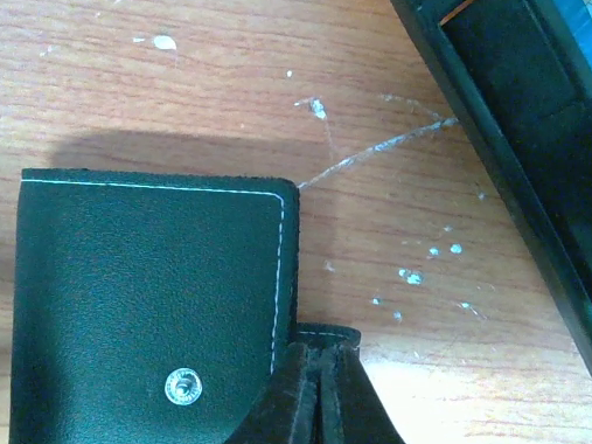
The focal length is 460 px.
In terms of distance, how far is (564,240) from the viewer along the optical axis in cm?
9.6

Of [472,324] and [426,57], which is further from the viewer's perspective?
[472,324]

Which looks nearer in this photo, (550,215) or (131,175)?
(550,215)

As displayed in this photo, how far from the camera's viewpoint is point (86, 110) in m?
0.136

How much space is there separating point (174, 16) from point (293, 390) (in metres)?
0.112

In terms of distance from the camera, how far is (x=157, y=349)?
11.6cm

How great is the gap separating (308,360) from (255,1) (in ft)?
0.339

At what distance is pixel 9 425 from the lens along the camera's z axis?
0.416ft

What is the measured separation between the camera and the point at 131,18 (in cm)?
13.4

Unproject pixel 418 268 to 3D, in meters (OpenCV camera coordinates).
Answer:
(0.036, 0.013, 0.134)

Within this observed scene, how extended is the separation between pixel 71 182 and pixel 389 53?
0.094 meters

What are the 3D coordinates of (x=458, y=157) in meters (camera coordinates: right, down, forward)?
(0.048, -0.019, 0.132)

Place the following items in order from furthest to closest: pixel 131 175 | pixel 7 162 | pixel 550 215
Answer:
pixel 7 162, pixel 131 175, pixel 550 215

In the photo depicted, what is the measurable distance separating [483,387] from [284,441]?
0.323 ft

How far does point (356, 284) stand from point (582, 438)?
0.270ft

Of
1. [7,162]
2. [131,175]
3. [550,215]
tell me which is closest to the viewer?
[550,215]

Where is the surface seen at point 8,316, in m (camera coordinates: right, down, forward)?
(-0.085, 0.028, 0.139)

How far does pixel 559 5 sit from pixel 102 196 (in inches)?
5.15

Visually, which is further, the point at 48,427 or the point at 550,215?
the point at 48,427

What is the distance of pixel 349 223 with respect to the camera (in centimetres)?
13.4

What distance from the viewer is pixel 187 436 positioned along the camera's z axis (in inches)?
4.56

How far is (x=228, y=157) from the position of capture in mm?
135

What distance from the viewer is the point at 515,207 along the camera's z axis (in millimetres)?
102
